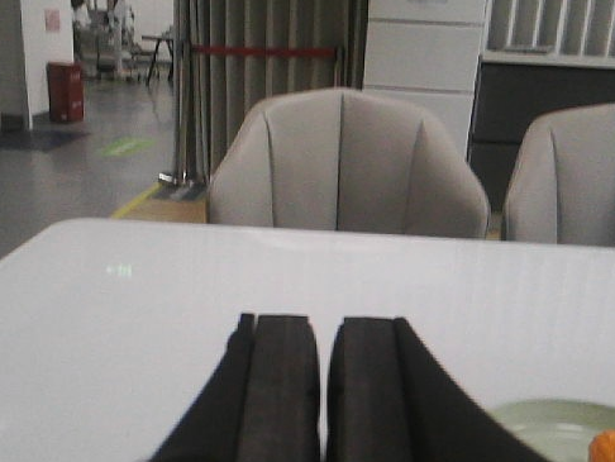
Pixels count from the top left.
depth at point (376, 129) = 115.6 centimeters
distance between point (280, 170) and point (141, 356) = 62.9 centimeters
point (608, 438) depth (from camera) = 38.8 centimeters
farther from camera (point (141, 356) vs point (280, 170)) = point (280, 170)
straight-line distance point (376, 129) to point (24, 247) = 64.6 centimeters
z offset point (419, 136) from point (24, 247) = 36.4 centimeters
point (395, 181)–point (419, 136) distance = 9.5 centimeters
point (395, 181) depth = 113.7 centimeters
